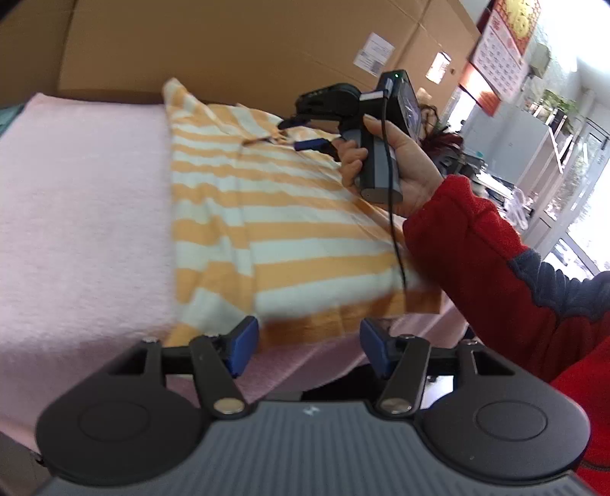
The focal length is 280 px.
- Is the cardboard wall at 229,42 farther from the camera than the blanket at 76,214? Return a boolean.
- True
- Is the gap between the camera and the surface at 480,189 smaller than 520 millimetres? Return a boolean.
- False
- Compute the norm of the vector from the cardboard wall at 229,42 to the shirt at 267,221. Give it in mm. No need to be exact. Write numbers in words.
- Three hundred sixty-two millimetres.
- Tell me the depth offset from the shirt at 267,221 to the surface at 295,31. Give it in mm. No need to be exact. Write numbers in words.
- One hundred fifty-two millimetres.
- Would you say the surface at 312,164 or the surface at 421,290 is farther from the camera?
- The surface at 312,164.
- Say the depth of the surface at 271,307. Give it in mm. No need to be exact. Write numbers in words.
- One hundred seventy-one millimetres.
- I'd like the distance from the camera to the surface at 273,232. Give it in mm. No need to be exact. Write numbers in words.
- Two hundred thirty-two millimetres.
- What's the depth to the surface at 124,126? Give it in mm. No need to be exact. Write numbers in words.
- Two hundred eighty-seven millimetres.
